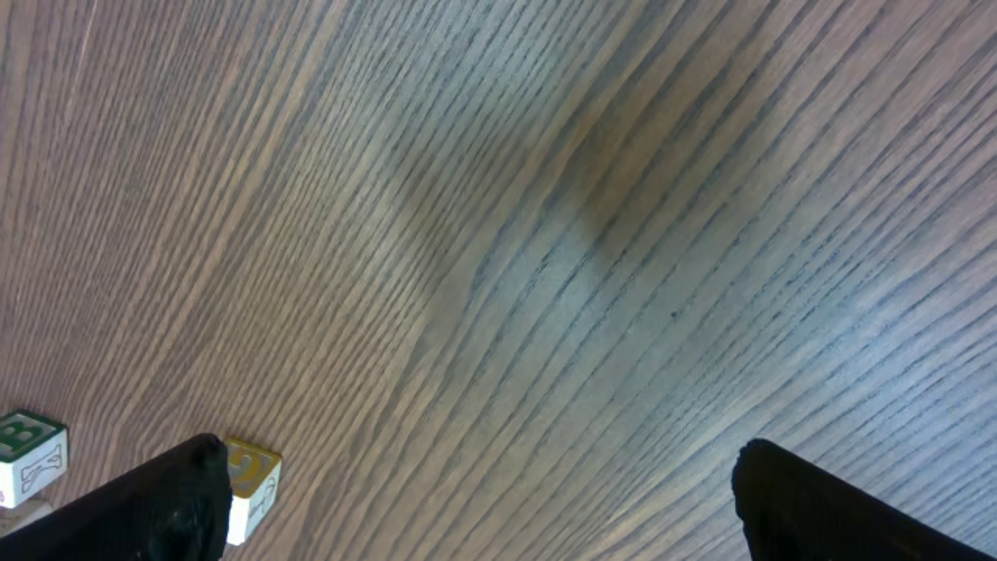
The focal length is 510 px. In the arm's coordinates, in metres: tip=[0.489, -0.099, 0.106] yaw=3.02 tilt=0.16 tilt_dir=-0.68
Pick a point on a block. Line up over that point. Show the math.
Block: pixel (33, 435)
Spot straight below the gripper: (532, 274)
Gap right in the picture ≈ -0.253 m
Gap up in the picture ≈ -0.099 m
Picture right, in the arm's axes = (cos(yaw), sin(yaw)) = (cos(3.02), sin(3.02)) = (-0.993, 0.121)
Picture up, in the arm's axes = (-sin(yaw), cos(yaw)) = (-0.121, -0.993)
Move = gap right × picture right + gap up × picture up = -0.253 × (-0.993, 0.121) + (-0.099) × (-0.121, -0.993) = (0.263, 0.068) m
Target = tip + move = (0.489, -0.099) + (0.263, 0.068) = (0.752, -0.031) m
Length of the move = √(0.263² + 0.068²) = 0.272 m
Lined up before the move (within 0.02 m)? 0.272 ≥ 0.02, so no
